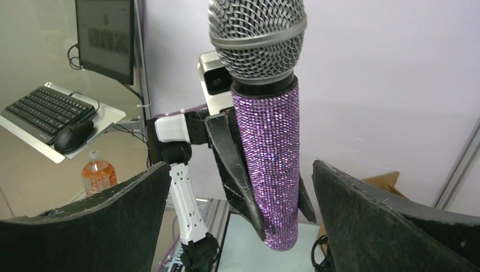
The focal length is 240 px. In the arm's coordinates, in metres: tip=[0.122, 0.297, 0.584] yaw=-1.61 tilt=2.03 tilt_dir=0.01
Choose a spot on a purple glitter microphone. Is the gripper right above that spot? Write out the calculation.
Purple glitter microphone: pixel (257, 26)
Where the gripper would land: (241, 164)
Error right in the image ≈ 0.000 m
Error up in the image ≈ -0.008 m (measured in the arm's xy plane; from this camera angle, the point appears above the landing spot)
Image right, in the arm's axes = (cos(yaw), sin(yaw)) = (cos(-1.61), sin(-1.61)) = (-0.039, -0.999)
Image up, in the arm's axes = (-sin(yaw), cos(yaw)) = (0.999, -0.039)
Move = error right × image right + error up × image up = 0.000 × (-0.039, -0.999) + (-0.008) × (0.999, -0.039) = (-0.008, 0.000) m
New position = tip + move = (0.122, 0.297) + (-0.008, 0.000) = (0.114, 0.297) m
Length of the move = √((-0.008)² + 0.000²) = 0.008 m
Lined up (within 0.02 m)? 0.008 < 0.02, so yes
